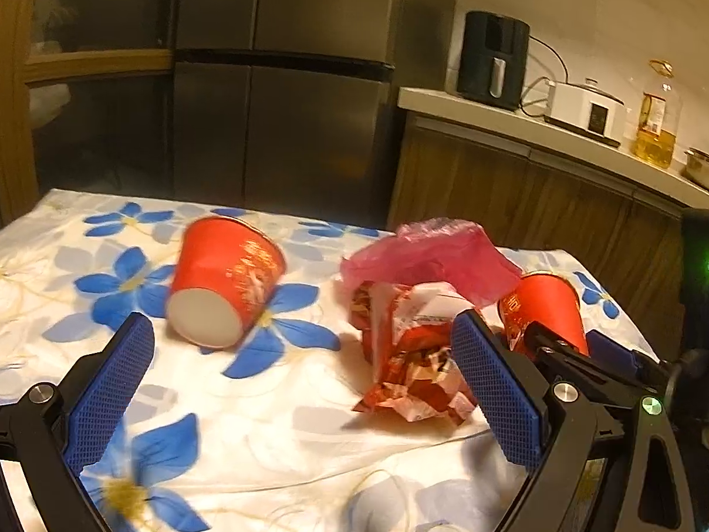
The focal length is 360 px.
Which half of the frame is the better place to drop a tool that must not touch the red paper cup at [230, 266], left or right?
right

Were the photo reflected across its vertical midline, where would the red paper cup end up, left or right?
right

